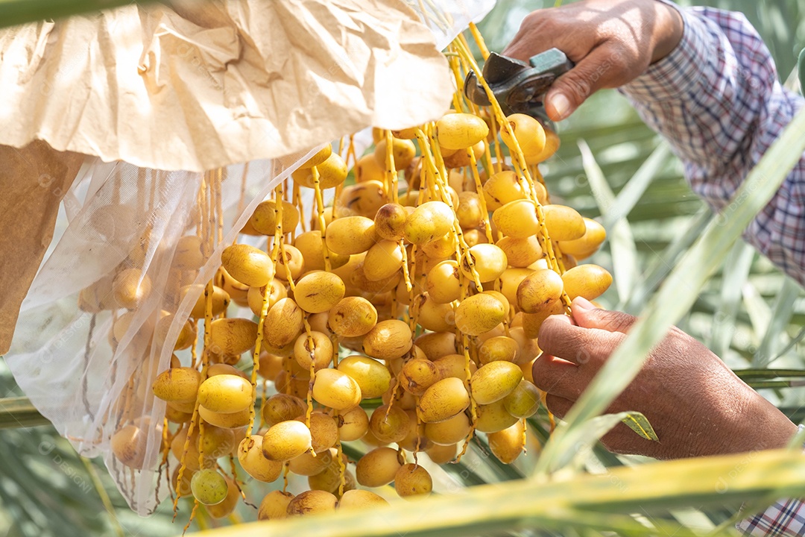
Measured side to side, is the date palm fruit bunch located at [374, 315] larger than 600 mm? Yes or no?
No
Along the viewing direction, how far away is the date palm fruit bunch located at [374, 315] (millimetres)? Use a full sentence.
The date palm fruit bunch located at [374, 315] is at a depth of 590 mm.
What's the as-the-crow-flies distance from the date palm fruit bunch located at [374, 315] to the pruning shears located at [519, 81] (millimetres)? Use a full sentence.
The segment joining the date palm fruit bunch located at [374, 315] and the pruning shears located at [519, 81] has a length of 177 mm.
